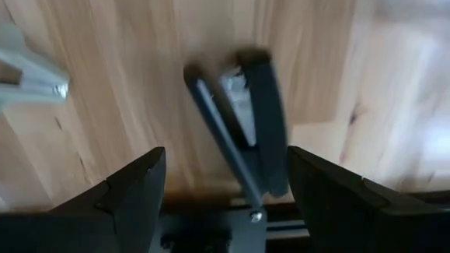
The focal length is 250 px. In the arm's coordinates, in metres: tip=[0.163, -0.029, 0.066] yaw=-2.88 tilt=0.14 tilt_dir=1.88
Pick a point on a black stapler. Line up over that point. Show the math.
Black stapler: pixel (244, 117)
Going straight down, the gripper lands at: (221, 88)
Offset right in the image: about 0.016 m
Offset up in the image: about -0.016 m
Image right, in the arm's axes = (cos(yaw), sin(yaw)) = (cos(-2.88), sin(-2.88)) = (-0.966, -0.259)
Image up, in the arm's axes = (-sin(yaw), cos(yaw)) = (0.259, -0.966)
Move = offset right * image right + offset up * image up = 0.016 * (-0.966, -0.259) + (-0.016) * (0.259, -0.966) = (-0.020, 0.011) m
Target = tip + move = (0.163, -0.029) + (-0.020, 0.011) = (0.143, -0.018) m
Distance to move = sqrt((-0.020)^2 + 0.011^2) = 0.023 m
Lined up already (within 0.02 m)? 0.023 >= 0.02, so no
